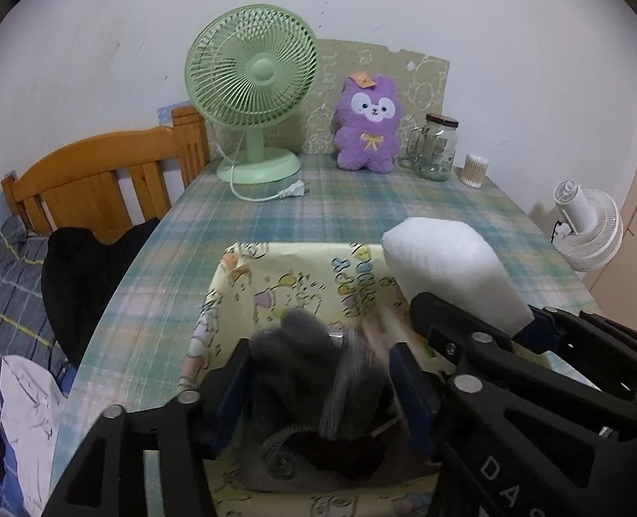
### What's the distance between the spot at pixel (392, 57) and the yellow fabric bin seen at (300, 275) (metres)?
0.576 m.

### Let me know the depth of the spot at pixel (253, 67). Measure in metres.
0.318 m.

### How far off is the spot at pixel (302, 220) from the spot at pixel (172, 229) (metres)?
0.198 m.

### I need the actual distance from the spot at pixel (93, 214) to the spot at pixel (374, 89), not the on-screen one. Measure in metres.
0.869 m.

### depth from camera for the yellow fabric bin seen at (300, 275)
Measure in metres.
0.187 m.

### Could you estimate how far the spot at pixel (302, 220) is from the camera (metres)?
0.392 m.

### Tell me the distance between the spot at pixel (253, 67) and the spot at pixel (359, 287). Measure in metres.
0.347 m.

